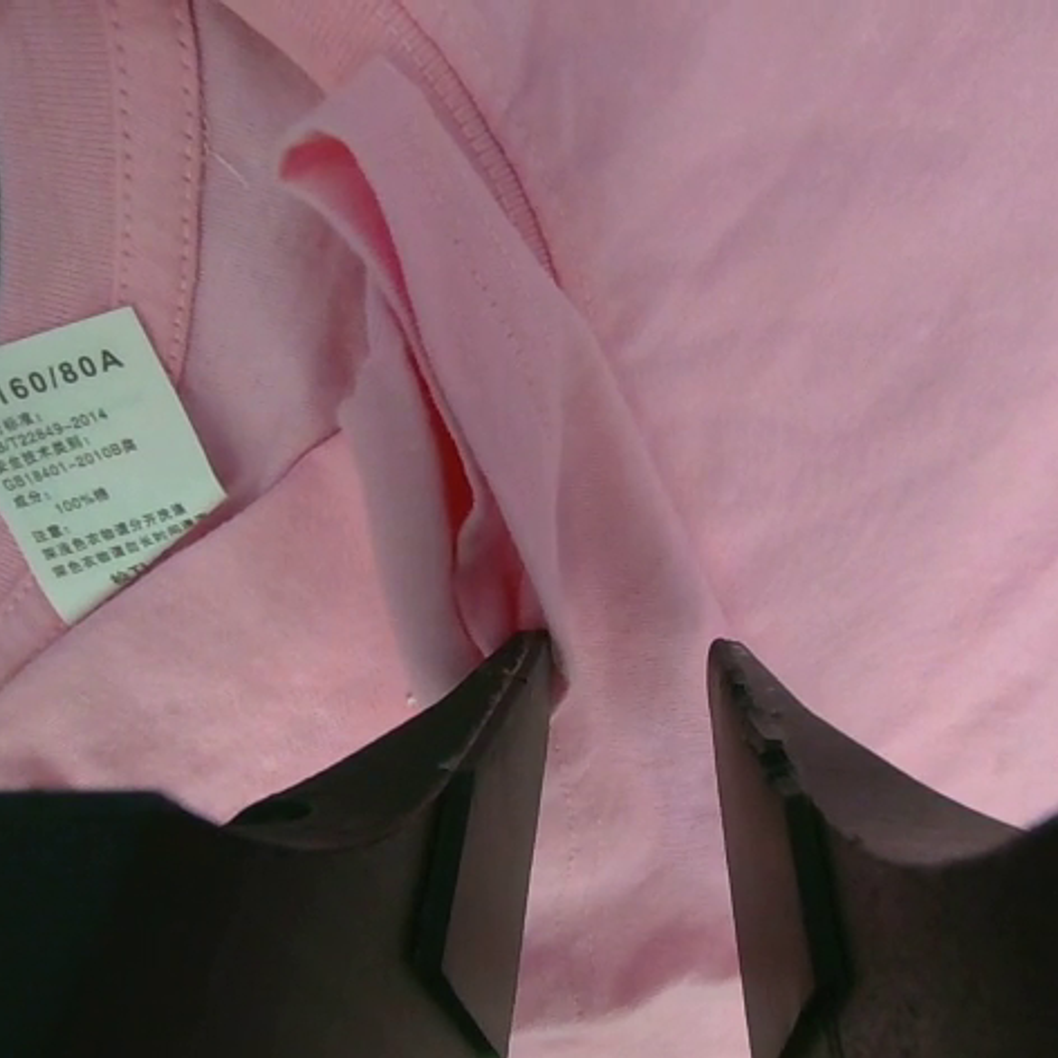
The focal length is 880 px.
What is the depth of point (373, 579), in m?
0.154
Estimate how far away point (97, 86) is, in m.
0.115
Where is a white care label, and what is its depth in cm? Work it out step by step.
Location: (66, 420)
Opposite edges: (21, 341), (153, 559)
Apparent span = √((153 − 21)² + (559 − 341)²) = 255 px
Physical span ≈ 3.7 cm
Distance from the camera = focal length × physical span ÷ apparent span = 880 × 3.7 ÷ 255 = 12.8 cm
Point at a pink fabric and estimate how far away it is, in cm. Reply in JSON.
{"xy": [893, 346], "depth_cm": 16.4}
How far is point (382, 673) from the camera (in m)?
0.163
